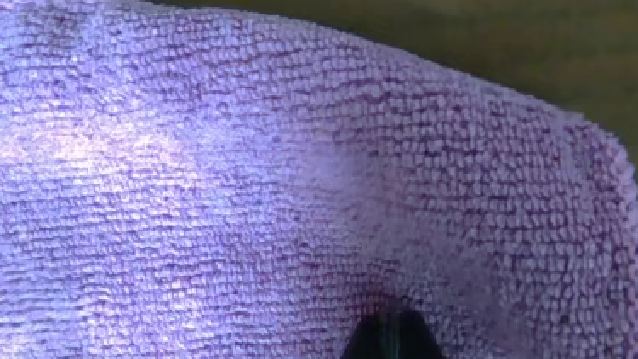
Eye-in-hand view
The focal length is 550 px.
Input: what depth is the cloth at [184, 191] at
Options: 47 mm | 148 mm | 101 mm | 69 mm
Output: 101 mm
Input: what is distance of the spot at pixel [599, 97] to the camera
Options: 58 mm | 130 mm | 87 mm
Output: 87 mm
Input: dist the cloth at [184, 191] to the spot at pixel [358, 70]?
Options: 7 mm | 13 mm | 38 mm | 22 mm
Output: 38 mm
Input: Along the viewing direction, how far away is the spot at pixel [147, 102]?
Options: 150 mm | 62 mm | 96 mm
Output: 96 mm
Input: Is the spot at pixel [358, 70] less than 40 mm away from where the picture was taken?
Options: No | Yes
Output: No
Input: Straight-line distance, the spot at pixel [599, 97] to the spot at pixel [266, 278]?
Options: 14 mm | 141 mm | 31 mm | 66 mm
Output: 66 mm
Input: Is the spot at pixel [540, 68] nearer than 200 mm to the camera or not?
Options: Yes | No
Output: Yes
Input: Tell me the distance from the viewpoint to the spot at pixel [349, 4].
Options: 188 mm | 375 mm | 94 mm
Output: 94 mm
